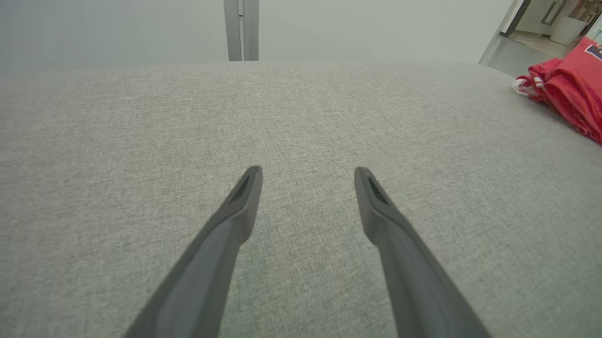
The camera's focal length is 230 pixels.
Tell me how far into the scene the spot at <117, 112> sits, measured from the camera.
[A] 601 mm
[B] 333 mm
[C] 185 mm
C
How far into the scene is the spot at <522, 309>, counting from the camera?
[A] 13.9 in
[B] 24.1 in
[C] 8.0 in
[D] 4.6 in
D
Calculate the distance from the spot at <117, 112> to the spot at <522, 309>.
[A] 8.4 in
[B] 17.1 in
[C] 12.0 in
C
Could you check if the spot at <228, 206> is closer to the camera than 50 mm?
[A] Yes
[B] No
B
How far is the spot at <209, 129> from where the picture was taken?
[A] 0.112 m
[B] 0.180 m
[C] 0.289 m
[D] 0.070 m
B
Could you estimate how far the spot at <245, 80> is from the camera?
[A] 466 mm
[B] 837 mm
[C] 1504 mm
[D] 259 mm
D
